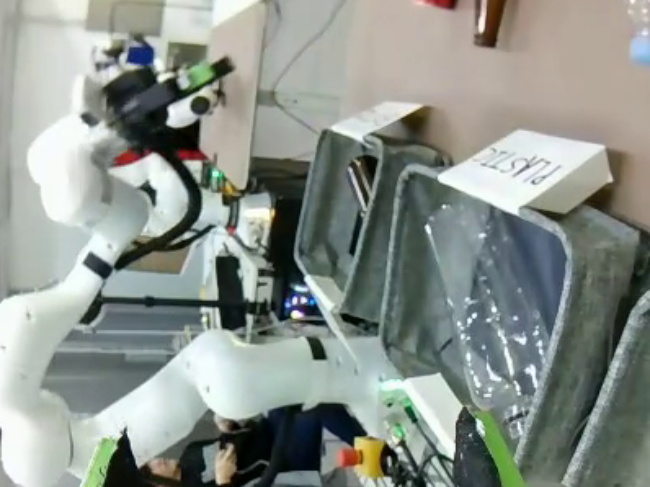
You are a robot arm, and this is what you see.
- What's the front-to-back distance from point (242, 396) to point (247, 53), relative to the camera? Reply in plain English.
- Just about 114.0 centimeters.
- Report the point-to-point distance between point (595, 8) and point (247, 53). Reply in plain English.
- Around 168.6 centimeters, point to point.
- is point (487, 139) more distant from the lens than point (605, 332)
(yes/no)
- Yes
